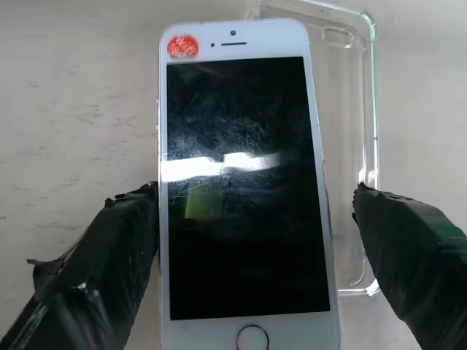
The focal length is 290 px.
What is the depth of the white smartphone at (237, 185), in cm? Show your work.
True size ~ 5.3 cm
Opposite edges: (159, 186), (325, 184)
Size in pixels = sqrt((325 - 159)**2 + (186 - 184)**2) = 166 px
Depth = focal length * true size / size in pixels = 290 * 5.3 / 166 = 9.3 cm
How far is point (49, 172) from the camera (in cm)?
9.7
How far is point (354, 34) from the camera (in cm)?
12.8
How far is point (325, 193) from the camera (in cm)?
9.3
